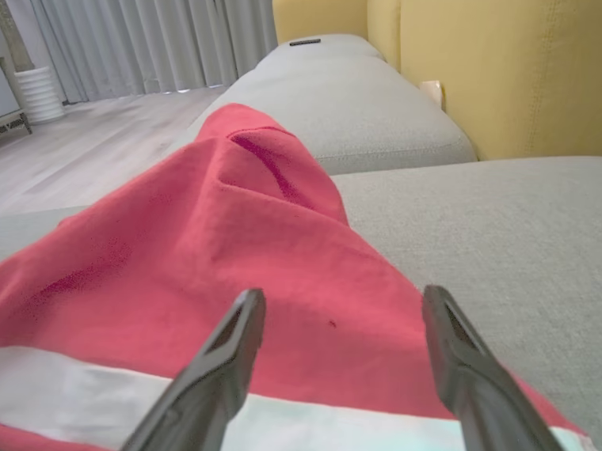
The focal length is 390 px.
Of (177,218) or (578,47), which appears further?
(578,47)

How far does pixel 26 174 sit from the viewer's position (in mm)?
1988

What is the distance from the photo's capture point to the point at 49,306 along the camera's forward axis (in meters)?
0.18

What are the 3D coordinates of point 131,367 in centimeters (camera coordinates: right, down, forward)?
(-7.0, 5.9, 16.2)

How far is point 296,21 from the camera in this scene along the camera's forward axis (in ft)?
8.91

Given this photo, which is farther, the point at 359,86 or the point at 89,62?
the point at 89,62

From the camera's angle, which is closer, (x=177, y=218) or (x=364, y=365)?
(x=364, y=365)

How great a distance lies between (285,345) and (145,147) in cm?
219.0

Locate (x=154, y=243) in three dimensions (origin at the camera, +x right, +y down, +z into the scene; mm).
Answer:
(-65, 8, 179)

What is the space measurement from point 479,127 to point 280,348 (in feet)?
2.09

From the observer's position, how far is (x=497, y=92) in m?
0.59

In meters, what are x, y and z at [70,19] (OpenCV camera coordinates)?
(-1.919, -1.714, 3.575)

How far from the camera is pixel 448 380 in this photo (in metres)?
0.08

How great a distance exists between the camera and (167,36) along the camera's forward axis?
358.2 centimetres

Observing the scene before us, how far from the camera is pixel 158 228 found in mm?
179

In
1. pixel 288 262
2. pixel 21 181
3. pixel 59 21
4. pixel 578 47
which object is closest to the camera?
pixel 288 262

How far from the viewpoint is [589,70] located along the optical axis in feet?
1.56

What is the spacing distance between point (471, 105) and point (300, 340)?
686mm

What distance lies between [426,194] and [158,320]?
0.26 meters

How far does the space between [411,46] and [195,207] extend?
128.9 cm

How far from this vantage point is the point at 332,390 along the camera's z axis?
0.14m

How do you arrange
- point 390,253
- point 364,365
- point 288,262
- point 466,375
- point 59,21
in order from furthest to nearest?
point 59,21
point 390,253
point 288,262
point 364,365
point 466,375
